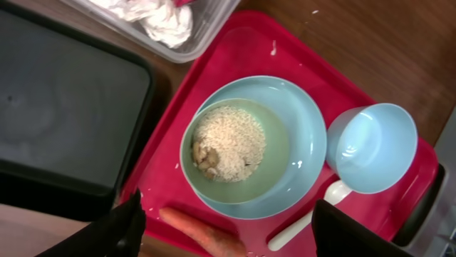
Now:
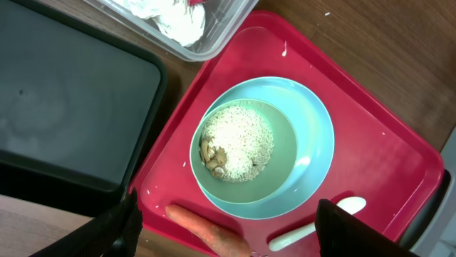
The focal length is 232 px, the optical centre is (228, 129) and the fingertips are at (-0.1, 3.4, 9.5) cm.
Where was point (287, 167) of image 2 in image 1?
[280, 167]
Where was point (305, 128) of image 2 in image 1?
[297, 126]
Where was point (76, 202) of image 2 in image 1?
[70, 207]
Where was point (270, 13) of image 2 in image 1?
[257, 13]
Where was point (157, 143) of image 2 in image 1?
[148, 146]
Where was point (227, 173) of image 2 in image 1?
[220, 173]
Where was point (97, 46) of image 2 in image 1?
[84, 50]
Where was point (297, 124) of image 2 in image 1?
[288, 122]
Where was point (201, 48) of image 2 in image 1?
[189, 49]
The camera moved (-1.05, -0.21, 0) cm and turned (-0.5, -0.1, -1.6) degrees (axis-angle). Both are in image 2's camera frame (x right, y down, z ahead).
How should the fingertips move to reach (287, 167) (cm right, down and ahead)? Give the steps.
Match in image 1: (280, 167)
Lens distortion: small
Without the rotation = (280, 167) rotated by (0.5, 0.1, 1.6) degrees = (279, 166)
Parallax in x = 279 - 287 = -8 px, too small to triangulate
Estimated depth ~ 27.9 cm
Right of the camera = (x - centre x) * depth / focal length = (287 - 228) * 27.9 / 232 = 7.1 cm
Down from the camera = (y - centre y) * depth / focal length = (167 - 129) * 27.9 / 232 = 4.6 cm
Offset = (right, down, depth) - fingertips = (7.1, 4.6, 27.9) - (-0.1, 3.4, 9.5) = (7.2, 1.2, 18.4) cm
Between the fingers? no
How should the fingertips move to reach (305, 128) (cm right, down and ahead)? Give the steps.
Match in image 1: (297, 126)
Lens distortion: small
Without the rotation = (297, 126) rotated by (0.5, 0.1, 1.6) degrees = (298, 126)
Parallax in x = 298 - 305 = -7 px, too small to triangulate
Estimated depth ~ 30.4 cm
Right of the camera = (x - centre x) * depth / focal length = (305 - 228) * 30.4 / 232 = 10.1 cm
Down from the camera = (y - centre y) * depth / focal length = (128 - 129) * 30.4 / 232 = -0.1 cm
Offset = (right, down, depth) - fingertips = (10.1, -0.1, 30.4) - (-0.1, 3.4, 9.5) = (10.2, -3.5, 20.9) cm
Between the fingers? no
